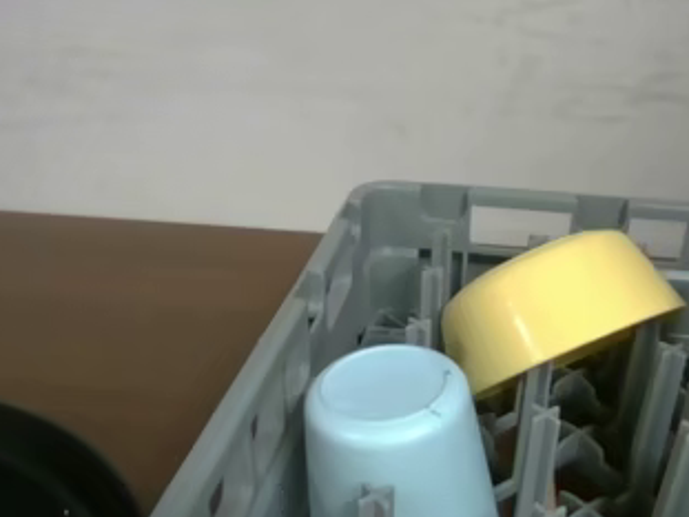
Quick one: depth of the surface at <634, 214>, in cm? Number only.
=> 43.1
What depth would a depth sensor at the camera report for the surface at <563, 67>, in cm? Number only.
=> 55.9
Depth reading at the surface at <437, 247>, in cm? Number only.
=> 44.7
distance from camera to the surface at <455, 52>, in cm? Number only.
=> 56.9
camera to the surface at <264, 98> distance pls
Give it in cm. Number only.
=> 61.1
Looking at this photo, what's the depth of the surface at <60, 349>, in cm? Number only.
=> 47.8
